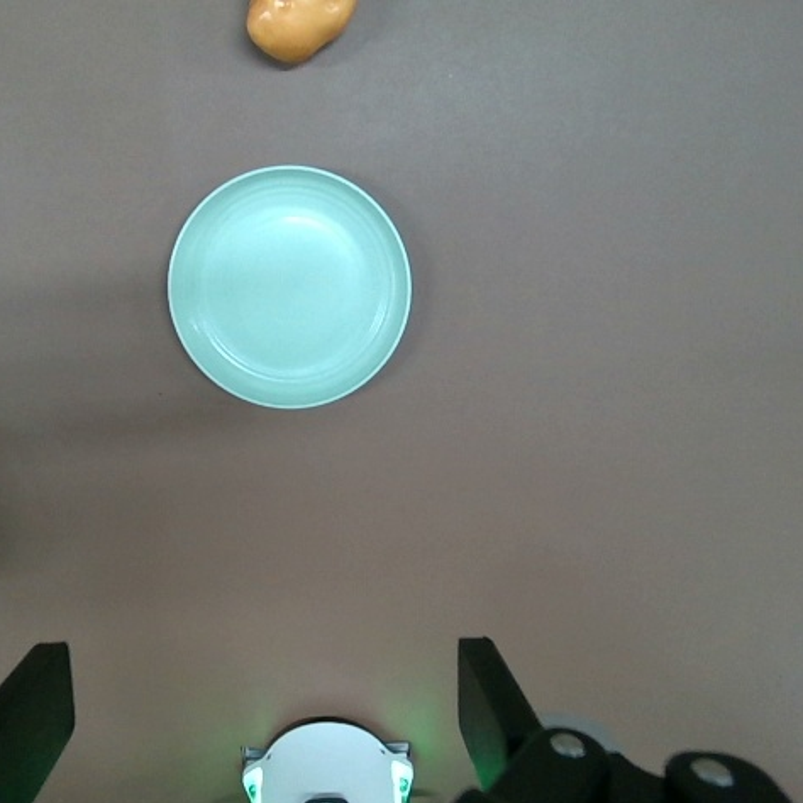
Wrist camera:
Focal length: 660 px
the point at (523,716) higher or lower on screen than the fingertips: Lower
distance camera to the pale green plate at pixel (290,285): 54 cm
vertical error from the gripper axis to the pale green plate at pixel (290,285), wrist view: Up 10 cm
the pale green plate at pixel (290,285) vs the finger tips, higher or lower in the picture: Higher
